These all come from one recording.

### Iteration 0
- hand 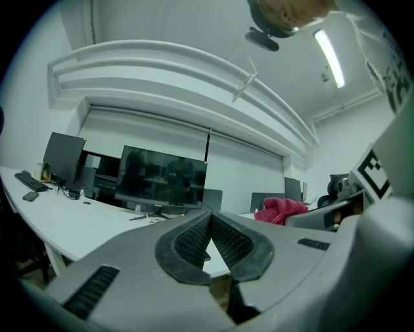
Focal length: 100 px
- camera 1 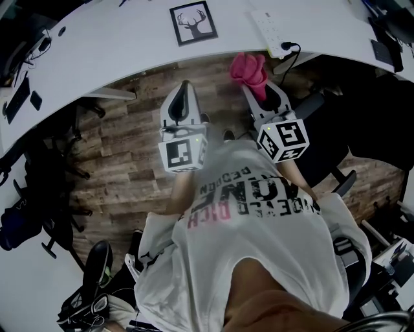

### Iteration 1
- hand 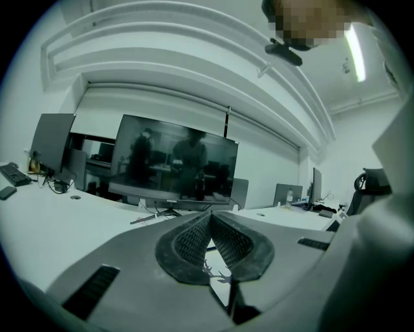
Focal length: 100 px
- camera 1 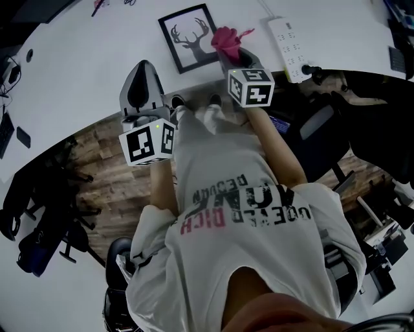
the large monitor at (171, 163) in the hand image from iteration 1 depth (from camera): 41 cm
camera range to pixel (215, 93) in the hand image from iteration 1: 83 cm
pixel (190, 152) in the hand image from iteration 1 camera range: 44 cm
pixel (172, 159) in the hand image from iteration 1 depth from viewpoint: 42 cm
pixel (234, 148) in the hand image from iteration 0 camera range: 138 cm
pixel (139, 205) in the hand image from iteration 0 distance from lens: 62 cm
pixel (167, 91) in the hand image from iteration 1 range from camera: 78 cm
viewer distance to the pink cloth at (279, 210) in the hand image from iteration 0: 13 cm
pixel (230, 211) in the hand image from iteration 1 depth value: 63 cm
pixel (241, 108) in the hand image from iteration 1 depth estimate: 98 cm
